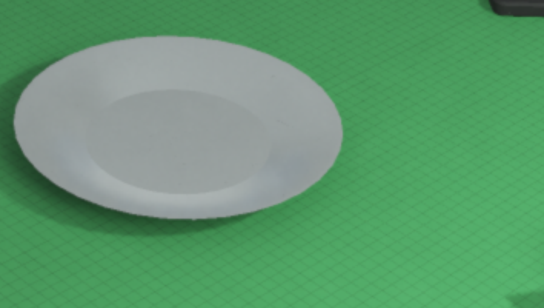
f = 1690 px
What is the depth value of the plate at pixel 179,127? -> The camera is 109.3 cm from the plate at pixel 179,127.
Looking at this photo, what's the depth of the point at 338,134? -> 107.2 cm from the camera.
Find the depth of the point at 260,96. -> The point at 260,96 sits about 112.1 cm away.
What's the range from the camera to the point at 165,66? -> 113.9 cm from the camera.
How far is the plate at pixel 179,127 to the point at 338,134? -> They're about 10.5 cm apart.
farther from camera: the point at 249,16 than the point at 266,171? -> Yes
